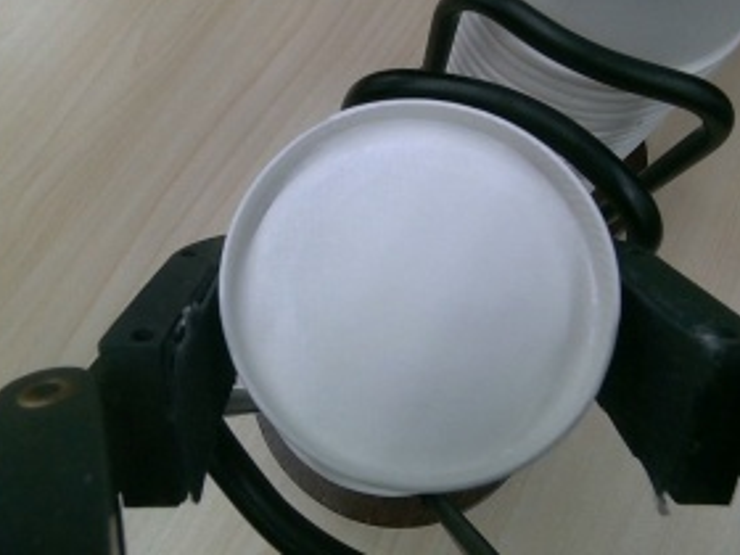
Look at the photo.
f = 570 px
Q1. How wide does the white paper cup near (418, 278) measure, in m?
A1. 0.054 m

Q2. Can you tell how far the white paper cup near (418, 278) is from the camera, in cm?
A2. 8.0 cm

